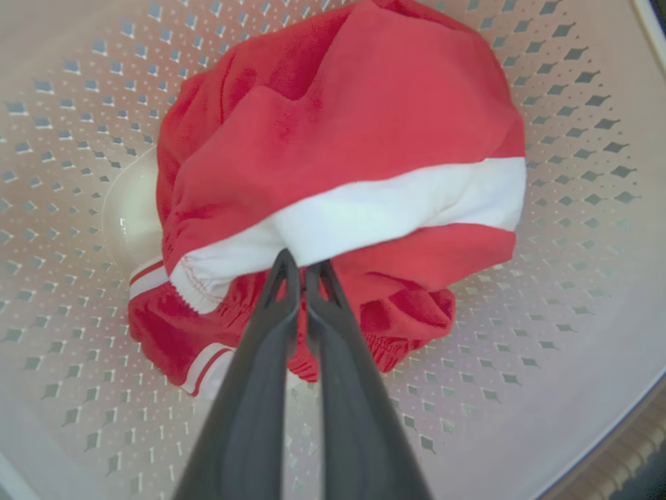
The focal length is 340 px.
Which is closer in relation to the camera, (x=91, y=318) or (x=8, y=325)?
(x=8, y=325)

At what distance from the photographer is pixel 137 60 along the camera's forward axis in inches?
5.58

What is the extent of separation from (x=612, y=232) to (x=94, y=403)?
0.252 meters

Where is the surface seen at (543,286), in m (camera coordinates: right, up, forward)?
(0.102, -0.018, 0.177)

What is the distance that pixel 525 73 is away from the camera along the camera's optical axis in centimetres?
17.1

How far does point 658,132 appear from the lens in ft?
0.473

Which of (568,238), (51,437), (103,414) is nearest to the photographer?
(51,437)

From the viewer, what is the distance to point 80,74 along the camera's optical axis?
126 millimetres

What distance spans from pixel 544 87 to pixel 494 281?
0.099 meters

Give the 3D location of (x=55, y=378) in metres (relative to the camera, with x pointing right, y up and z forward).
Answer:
(-0.121, -0.057, 0.133)

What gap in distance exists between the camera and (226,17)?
0.158m

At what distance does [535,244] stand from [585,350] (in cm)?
6.1

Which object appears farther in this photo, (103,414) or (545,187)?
(545,187)

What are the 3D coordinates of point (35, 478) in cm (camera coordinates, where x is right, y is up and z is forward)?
(-10.0, -7.8, 10.0)

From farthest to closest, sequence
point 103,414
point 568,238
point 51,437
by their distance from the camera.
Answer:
point 568,238
point 103,414
point 51,437

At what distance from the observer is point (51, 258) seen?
6.34 inches

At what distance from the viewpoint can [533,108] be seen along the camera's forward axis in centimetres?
17.9

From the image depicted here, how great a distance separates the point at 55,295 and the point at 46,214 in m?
0.044

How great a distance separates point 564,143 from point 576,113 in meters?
0.015

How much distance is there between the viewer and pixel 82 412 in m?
0.136

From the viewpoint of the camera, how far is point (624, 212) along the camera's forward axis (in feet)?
0.528

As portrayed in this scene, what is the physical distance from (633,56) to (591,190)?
0.193ft

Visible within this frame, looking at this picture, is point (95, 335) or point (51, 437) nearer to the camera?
point (51, 437)
